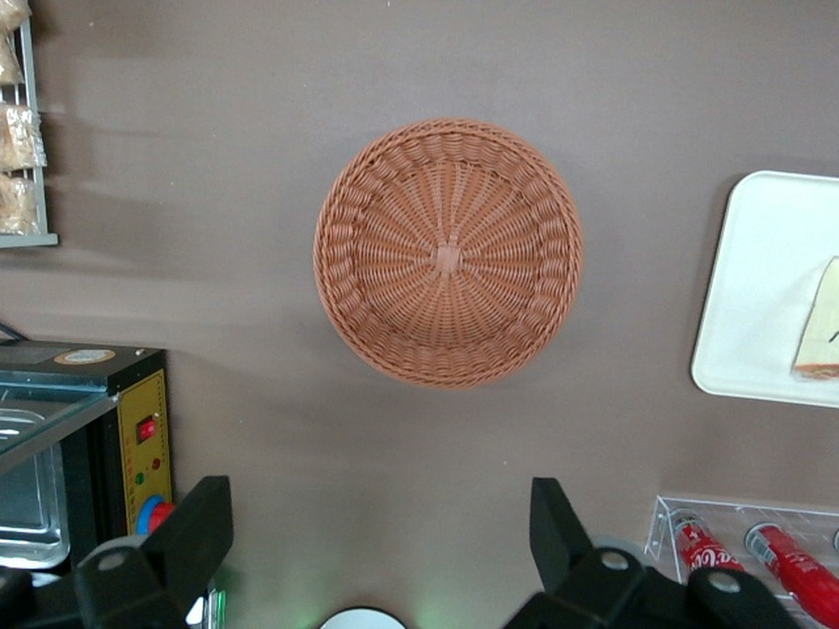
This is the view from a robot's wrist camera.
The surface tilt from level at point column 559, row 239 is 55°.
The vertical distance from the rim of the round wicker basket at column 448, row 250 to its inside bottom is 4.4 cm.
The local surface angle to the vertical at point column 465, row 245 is 89°.
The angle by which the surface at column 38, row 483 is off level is 10°.
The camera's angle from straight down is 12°.
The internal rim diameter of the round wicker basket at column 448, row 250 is 27.5 cm.
